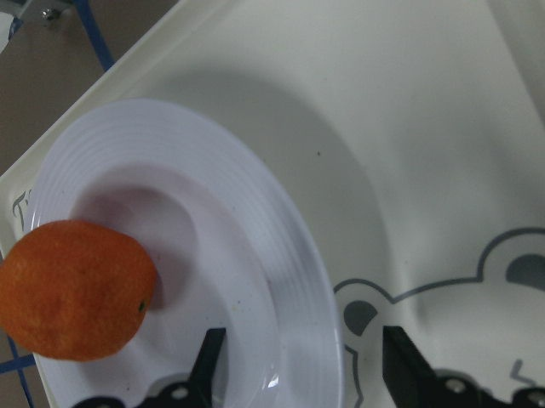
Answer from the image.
(1) Lateral shift needed to align the end effector with the plate located at [146, 169]?
A) 7.7cm to the left
B) 7.7cm to the right
Solution: A
(2) Along the approach axis only, how far from the fingertips to the plate located at [146, 169]?
A) 3.2cm
B) 5.1cm
Solution: B
